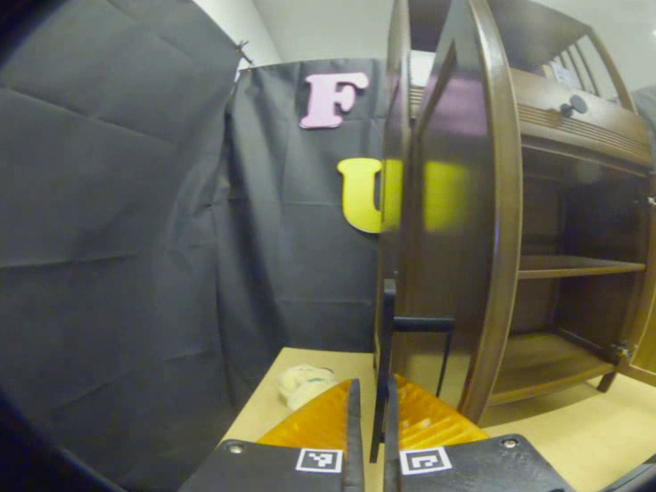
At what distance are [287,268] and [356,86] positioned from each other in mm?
977

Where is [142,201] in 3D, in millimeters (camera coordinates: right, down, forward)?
(-649, -160, 825)

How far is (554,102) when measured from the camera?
0.335m

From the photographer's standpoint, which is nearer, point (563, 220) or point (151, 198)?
point (563, 220)

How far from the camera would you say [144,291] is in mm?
809

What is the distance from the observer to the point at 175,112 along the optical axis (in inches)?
36.03

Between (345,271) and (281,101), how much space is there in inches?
34.83

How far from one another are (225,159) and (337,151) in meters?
0.482

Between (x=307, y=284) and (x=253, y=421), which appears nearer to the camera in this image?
(x=253, y=421)

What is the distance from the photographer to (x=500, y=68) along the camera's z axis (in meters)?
0.120

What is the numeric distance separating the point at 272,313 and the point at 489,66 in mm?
1176

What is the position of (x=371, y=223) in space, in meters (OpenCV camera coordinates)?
(0.175, -0.104, 1.142)

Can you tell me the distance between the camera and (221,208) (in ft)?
3.635

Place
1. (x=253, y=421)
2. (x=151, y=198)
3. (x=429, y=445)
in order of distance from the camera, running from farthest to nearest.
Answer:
(x=151, y=198) > (x=253, y=421) > (x=429, y=445)

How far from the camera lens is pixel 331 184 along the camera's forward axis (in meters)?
1.141

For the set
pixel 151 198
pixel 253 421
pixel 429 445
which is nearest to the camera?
pixel 429 445

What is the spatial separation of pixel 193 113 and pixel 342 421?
1.307 metres

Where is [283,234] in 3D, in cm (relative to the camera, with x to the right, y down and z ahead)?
(-18.1, -5.0, 115.2)

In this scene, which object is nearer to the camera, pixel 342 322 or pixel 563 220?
pixel 563 220

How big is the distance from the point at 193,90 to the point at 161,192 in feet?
1.809

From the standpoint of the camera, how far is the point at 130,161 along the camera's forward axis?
0.753m

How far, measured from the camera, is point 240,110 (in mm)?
1081

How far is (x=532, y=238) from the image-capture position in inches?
21.72
